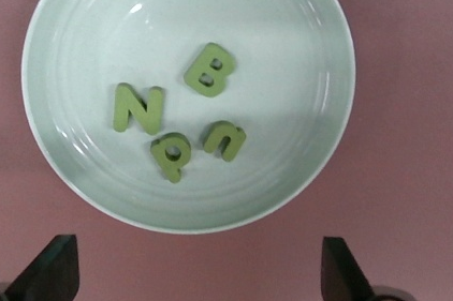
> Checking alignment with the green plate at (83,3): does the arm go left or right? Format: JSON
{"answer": "left"}
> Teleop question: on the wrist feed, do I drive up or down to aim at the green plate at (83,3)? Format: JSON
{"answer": "up"}
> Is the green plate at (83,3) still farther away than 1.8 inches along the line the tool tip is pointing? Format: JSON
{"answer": true}
